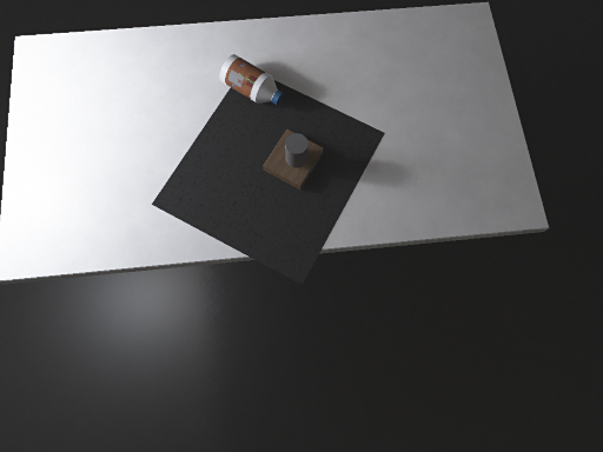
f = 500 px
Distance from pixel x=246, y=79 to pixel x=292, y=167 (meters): 0.219
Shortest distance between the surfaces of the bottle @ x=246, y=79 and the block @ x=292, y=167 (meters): 0.061
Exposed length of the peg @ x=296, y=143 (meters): 0.068
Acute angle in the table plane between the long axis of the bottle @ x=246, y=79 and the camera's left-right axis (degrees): 34
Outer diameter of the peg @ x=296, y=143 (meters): 0.046
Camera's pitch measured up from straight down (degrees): 18
